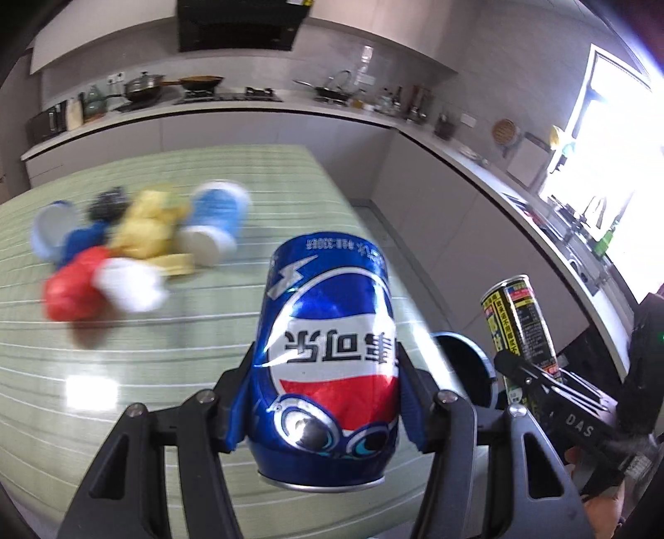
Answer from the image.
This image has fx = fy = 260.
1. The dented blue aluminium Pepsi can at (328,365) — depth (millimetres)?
I'd say 85 millimetres.
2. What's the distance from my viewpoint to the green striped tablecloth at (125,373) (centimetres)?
The green striped tablecloth at (125,373) sits about 15.6 centimetres away.
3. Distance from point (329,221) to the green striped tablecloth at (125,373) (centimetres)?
It comes to 31.2 centimetres.
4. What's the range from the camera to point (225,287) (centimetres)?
Looks like 24.0 centimetres.
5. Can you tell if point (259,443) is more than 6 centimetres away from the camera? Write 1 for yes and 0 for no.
1
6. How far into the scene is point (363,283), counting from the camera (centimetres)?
Point (363,283) sits about 10.4 centimetres away.
